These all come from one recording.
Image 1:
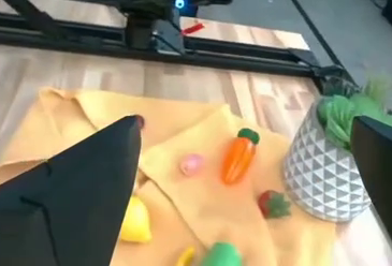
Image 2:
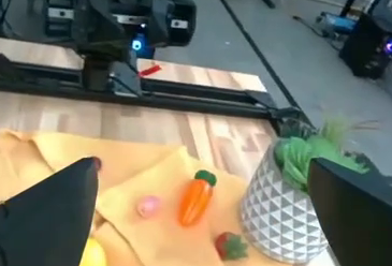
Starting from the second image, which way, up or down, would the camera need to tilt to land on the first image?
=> down
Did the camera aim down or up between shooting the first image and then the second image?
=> up
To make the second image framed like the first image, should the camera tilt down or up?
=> down
